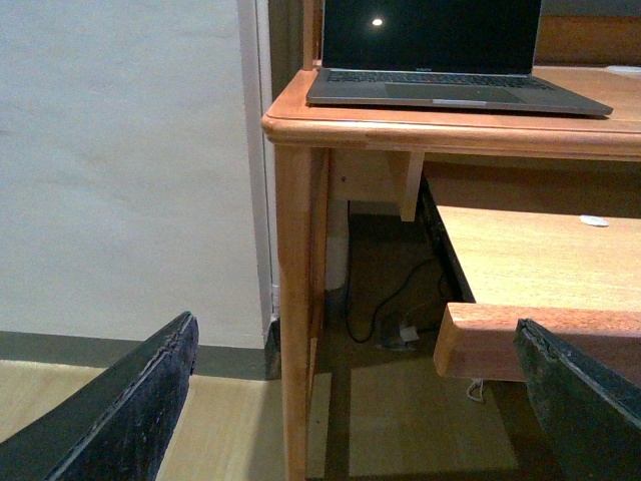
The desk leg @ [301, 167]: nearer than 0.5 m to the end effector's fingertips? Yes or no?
yes
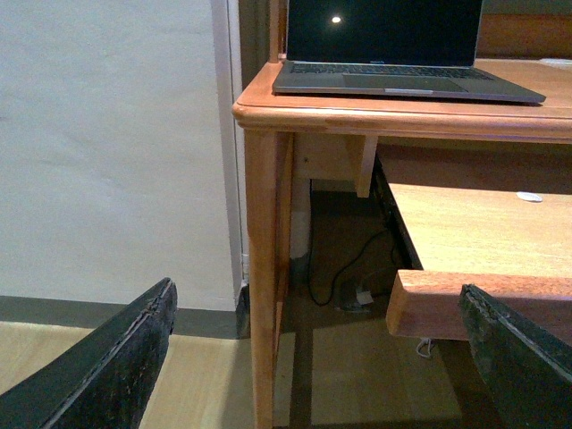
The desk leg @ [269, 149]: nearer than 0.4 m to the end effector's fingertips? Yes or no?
yes
